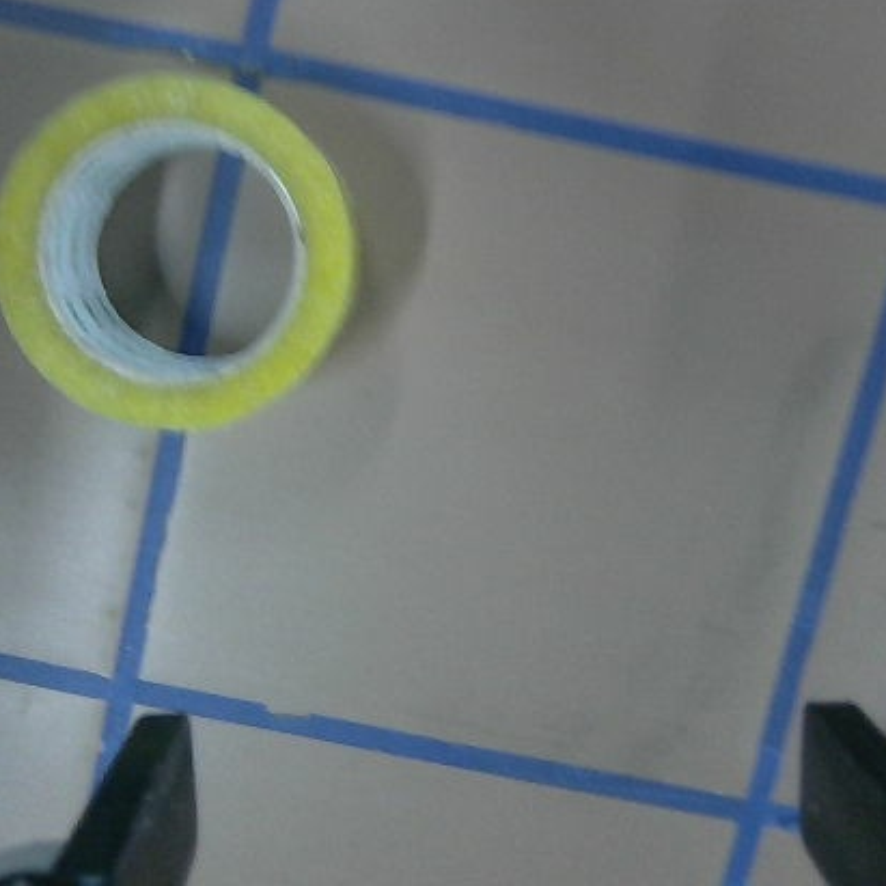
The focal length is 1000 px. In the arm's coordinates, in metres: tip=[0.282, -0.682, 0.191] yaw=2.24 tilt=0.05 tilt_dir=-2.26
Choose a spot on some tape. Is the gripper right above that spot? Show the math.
Tape: pixel (117, 130)
Spot straight below the gripper: (460, 501)
Error right in the image ≈ -0.102 m
Error up in the image ≈ 0.125 m
Image right, in the arm's axes = (cos(yaw), sin(yaw)) = (cos(2.24), sin(2.24)) = (-0.620, 0.784)
Image up, in the arm's axes = (-sin(yaw), cos(yaw)) = (-0.784, -0.620)
Move = error right · image right + error up · image up = -0.102 · (-0.620, 0.784) + 0.125 · (-0.784, -0.620) = (-0.035, -0.157) m
Goal = tip + move = (0.282, -0.682) + (-0.035, -0.157) = (0.247, -0.839) m
Length of the move = √((-0.035)² + (-0.157)²) = 0.161 m
Lined up (within 0.02 m)? 0.161 ≥ 0.02, so no
